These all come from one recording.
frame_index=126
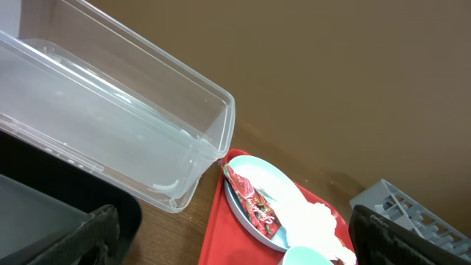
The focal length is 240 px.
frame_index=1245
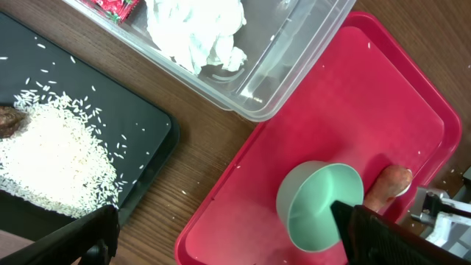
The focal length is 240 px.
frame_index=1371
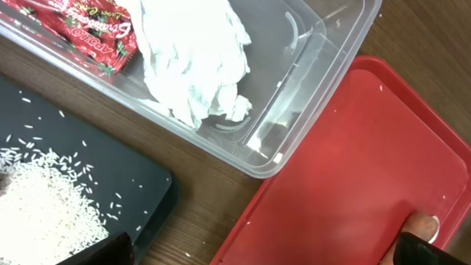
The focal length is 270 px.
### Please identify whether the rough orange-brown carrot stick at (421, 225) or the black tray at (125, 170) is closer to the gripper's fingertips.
the black tray

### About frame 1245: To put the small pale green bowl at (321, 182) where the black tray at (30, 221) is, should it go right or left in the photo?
left

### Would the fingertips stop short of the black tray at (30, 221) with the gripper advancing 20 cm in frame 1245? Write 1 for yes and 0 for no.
0

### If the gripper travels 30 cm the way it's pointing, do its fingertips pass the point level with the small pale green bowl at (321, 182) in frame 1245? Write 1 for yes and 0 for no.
1

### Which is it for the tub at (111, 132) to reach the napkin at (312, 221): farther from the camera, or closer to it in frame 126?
farther

